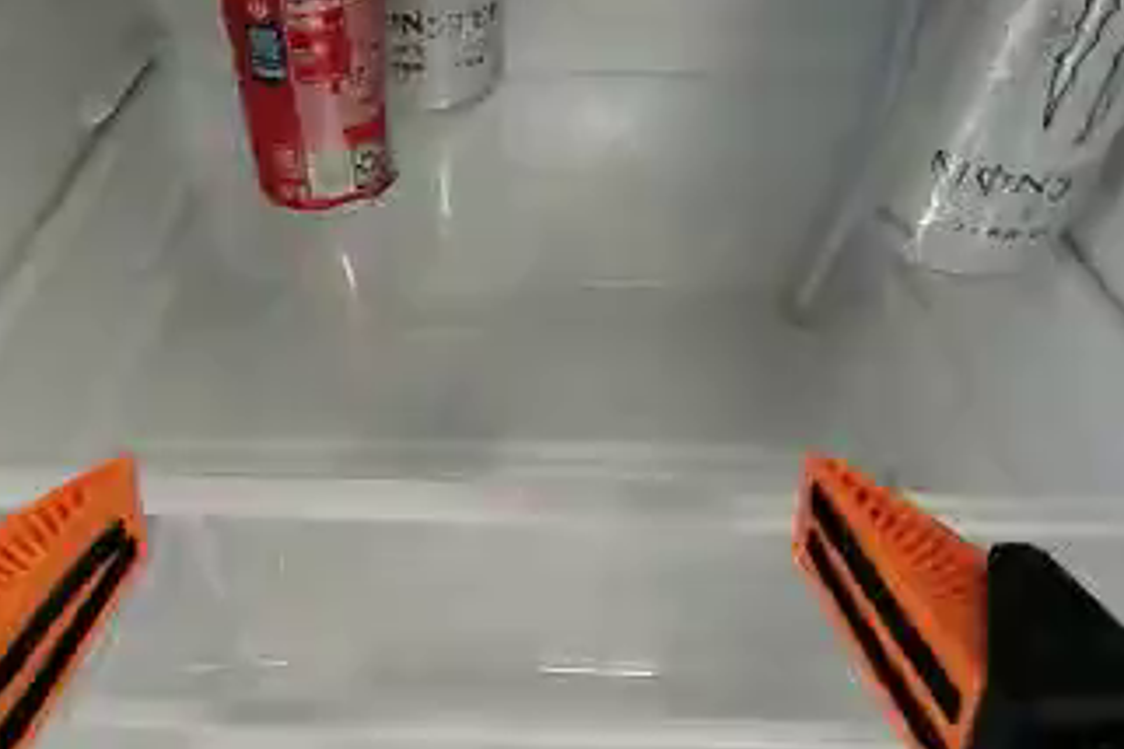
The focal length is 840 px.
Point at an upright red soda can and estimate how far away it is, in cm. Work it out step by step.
Location: (306, 54)
Endpoints: (233, 61), (383, 48)
Size in pixels = √((383 - 233)² + (61 - 48)²) = 151 px
True size ≈ 5.1 cm
Depth = focal length · true size / size in pixels = 840 · 5.1 / 151 = 28.4 cm
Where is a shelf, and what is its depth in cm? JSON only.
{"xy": [533, 239], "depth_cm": 49.7}
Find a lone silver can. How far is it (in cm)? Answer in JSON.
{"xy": [1083, 1], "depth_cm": 22.1}
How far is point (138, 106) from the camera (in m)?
0.401
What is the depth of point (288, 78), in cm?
28.3
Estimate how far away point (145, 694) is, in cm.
37.7
